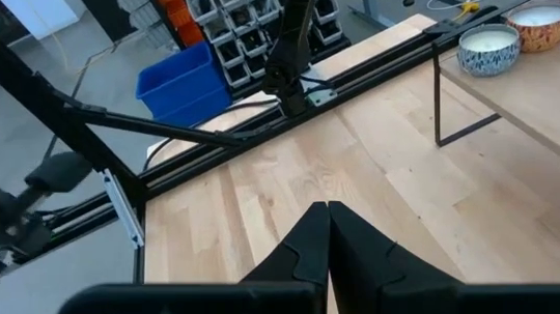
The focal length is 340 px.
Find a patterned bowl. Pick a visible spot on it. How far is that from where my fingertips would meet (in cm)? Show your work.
Where the fingertips would meet: pixel (325, 215), depth ~ 10.9 cm
Patterned bowl: pixel (488, 53), depth ~ 36.0 cm
Forward = object depth - fingertip depth = 36.0 - 10.9 = 25.1 cm
Right of the fingertips ~ 20.2 cm
Down from the fingertips ~ -13.2 cm
Distance = sqrt(forward**2 + right**2 + down**2) = sqrt(25.1**2 + 20.2**2 + (-13.2)**2) = 34.8 cm
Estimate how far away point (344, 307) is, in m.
0.08
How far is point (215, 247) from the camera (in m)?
0.54
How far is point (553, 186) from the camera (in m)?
0.42
